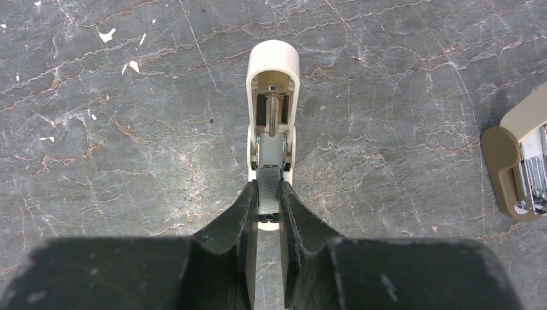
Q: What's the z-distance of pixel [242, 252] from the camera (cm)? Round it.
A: 7 centimetres
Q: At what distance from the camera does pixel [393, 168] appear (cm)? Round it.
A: 18 centimetres
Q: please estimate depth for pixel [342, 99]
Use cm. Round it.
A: 18 centimetres
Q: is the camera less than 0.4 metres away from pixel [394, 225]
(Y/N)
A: Y
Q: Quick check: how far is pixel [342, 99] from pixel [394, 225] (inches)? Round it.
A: 3 inches
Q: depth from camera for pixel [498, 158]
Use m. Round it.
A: 0.17 metres
